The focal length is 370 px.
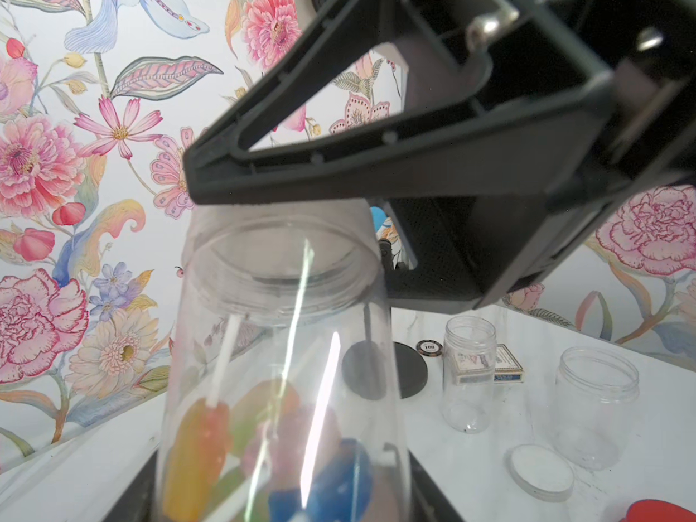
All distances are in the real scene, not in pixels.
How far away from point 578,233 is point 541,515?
15.28 inches

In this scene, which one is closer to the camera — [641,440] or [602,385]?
[602,385]

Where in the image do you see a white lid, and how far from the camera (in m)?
(540, 472), 0.425 m

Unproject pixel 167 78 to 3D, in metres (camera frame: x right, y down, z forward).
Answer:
(-0.255, -0.242, 0.490)

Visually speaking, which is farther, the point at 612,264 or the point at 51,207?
the point at 612,264

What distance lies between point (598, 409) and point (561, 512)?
0.099 m

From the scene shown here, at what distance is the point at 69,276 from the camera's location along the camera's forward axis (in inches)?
17.39

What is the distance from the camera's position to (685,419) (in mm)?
508

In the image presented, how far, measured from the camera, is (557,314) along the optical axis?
77.3 cm

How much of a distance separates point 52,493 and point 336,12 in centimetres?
54.3

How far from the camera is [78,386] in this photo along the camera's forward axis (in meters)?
0.475

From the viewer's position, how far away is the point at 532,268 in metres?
0.116

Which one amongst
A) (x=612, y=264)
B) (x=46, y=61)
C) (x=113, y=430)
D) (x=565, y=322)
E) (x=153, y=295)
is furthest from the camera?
(x=565, y=322)

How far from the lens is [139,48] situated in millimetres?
458

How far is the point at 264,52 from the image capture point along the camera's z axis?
59.0 cm

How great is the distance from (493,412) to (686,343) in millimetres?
352

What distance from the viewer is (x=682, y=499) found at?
1.368 ft

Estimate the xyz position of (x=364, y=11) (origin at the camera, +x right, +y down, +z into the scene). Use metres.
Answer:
(0.003, -0.050, 0.082)
